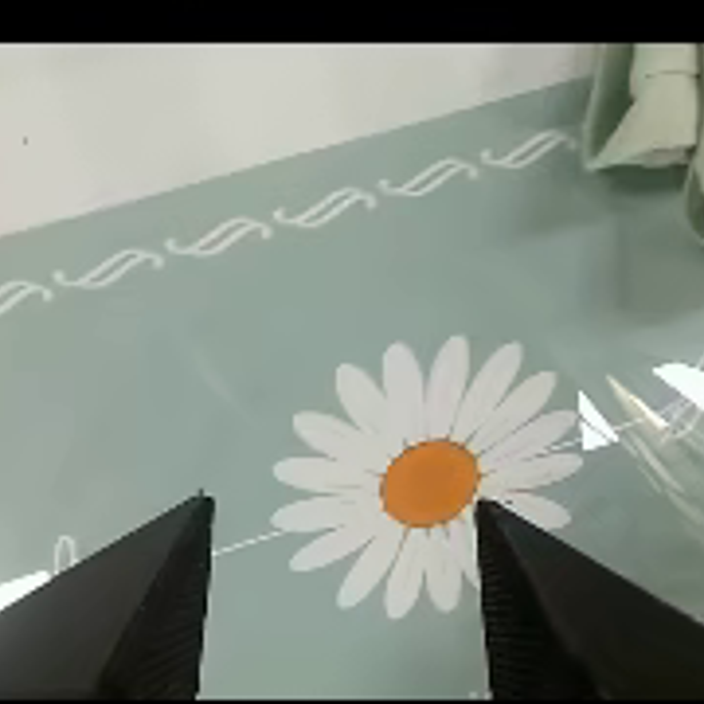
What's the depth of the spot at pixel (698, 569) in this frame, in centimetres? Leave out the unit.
39.0
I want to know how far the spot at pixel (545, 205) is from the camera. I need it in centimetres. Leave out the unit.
31.3
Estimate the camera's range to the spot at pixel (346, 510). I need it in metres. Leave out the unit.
0.340
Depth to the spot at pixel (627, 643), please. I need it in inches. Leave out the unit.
3.0
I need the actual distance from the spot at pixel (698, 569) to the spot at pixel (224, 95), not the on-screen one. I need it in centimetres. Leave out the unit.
27.1
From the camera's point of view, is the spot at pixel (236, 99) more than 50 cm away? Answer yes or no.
no
